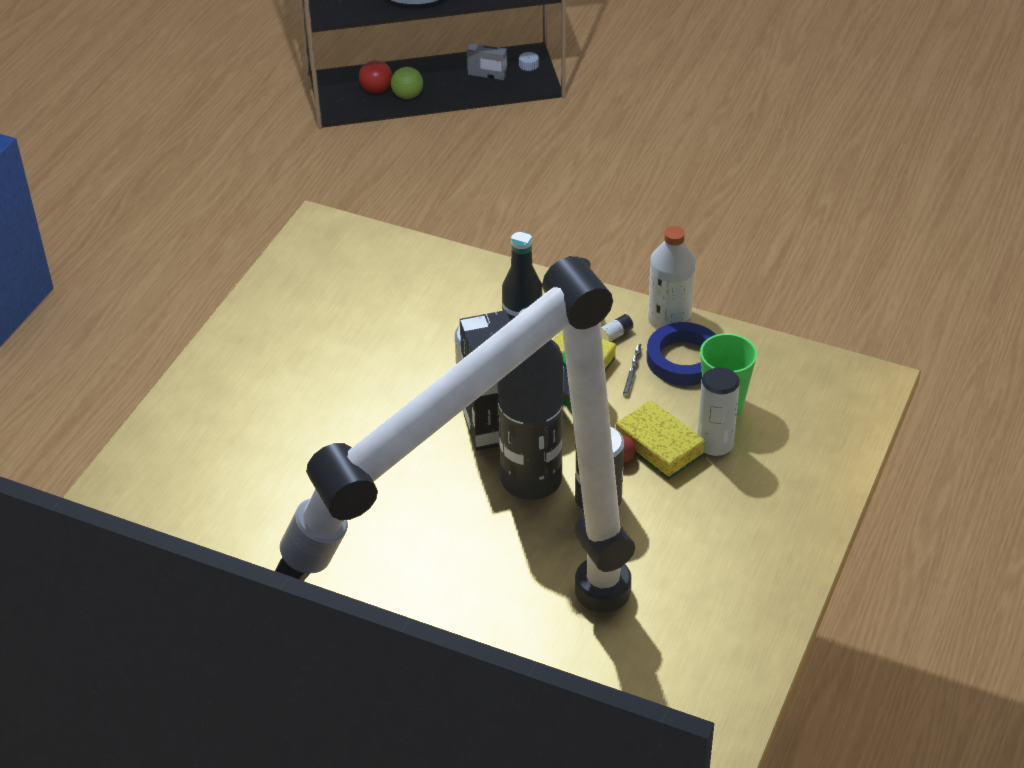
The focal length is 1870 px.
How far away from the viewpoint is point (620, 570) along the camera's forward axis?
8.190 feet

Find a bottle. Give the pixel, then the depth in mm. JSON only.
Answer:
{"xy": [671, 280], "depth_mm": 2803}

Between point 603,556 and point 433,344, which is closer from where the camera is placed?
point 603,556

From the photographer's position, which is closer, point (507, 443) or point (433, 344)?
point (507, 443)

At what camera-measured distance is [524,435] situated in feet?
8.352

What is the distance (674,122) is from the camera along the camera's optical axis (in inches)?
168.18

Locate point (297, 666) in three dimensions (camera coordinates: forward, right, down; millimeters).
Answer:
(2021, -232, 305)

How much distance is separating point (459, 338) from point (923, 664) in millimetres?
1051

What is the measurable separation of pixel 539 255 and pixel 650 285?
1120mm

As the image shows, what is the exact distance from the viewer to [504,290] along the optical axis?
2.738 m

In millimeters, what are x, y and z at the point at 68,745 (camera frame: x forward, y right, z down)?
(2383, -564, 460)

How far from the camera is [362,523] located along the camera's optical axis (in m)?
2.609

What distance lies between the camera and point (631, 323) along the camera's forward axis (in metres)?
2.865

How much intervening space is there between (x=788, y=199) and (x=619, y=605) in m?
1.788

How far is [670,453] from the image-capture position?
264.9 centimetres

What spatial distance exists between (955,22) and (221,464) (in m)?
2.575

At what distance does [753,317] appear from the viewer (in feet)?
12.467

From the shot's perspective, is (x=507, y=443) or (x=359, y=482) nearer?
(x=359, y=482)
